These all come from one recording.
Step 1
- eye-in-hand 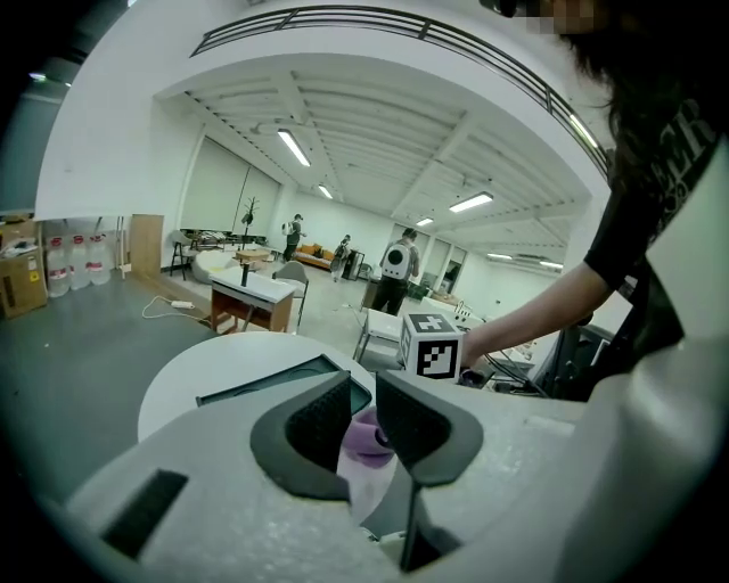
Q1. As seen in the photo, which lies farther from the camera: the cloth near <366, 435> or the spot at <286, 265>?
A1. The spot at <286, 265> is the farther one.

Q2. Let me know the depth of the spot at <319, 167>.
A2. That's 358 cm.

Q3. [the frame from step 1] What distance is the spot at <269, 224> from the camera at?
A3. Roughly 481 cm from the viewpoint.

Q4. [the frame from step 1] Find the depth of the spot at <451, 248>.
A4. 468 cm from the camera.

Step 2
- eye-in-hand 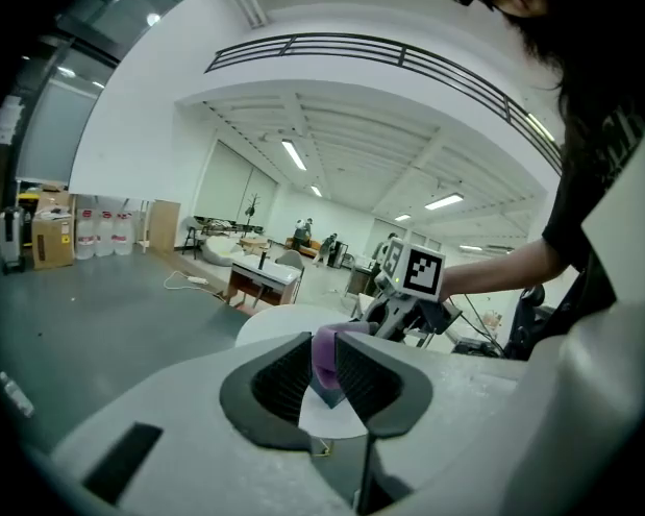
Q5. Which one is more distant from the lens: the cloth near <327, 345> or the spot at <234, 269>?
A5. It would be the spot at <234, 269>.

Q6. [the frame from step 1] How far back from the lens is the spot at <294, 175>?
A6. Looks like 449 cm.

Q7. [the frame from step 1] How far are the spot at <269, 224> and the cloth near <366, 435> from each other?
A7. About 590 cm, straight-line.

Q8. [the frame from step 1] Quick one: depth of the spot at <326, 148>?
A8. 273 cm from the camera.

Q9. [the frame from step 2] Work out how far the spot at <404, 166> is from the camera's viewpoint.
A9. Roughly 225 cm.

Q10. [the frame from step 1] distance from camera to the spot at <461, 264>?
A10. The depth is 479 cm.

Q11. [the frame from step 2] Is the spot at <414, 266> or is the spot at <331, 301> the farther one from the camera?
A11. My answer is the spot at <331, 301>.

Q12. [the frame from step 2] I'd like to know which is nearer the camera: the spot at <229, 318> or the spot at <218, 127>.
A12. The nearer one is the spot at <229, 318>.

